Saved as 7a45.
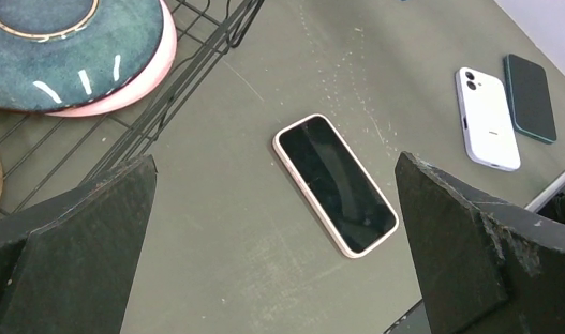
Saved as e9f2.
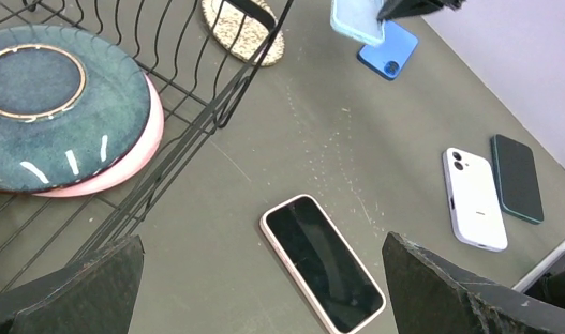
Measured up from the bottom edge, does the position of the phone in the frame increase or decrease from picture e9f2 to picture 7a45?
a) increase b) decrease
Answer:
a
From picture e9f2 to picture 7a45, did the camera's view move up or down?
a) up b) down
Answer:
b
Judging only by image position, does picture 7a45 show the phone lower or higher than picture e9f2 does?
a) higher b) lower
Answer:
a
